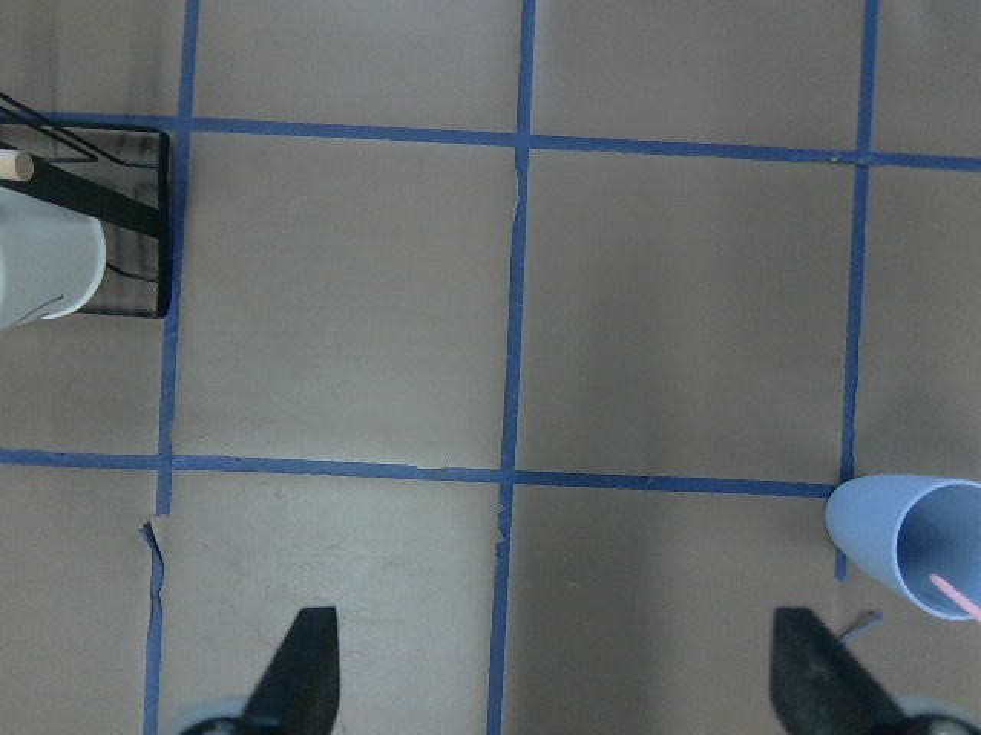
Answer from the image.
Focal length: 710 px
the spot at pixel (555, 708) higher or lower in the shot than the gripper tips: lower
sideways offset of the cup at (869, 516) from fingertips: 9in right
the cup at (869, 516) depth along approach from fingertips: 11in
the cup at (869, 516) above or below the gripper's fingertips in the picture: above
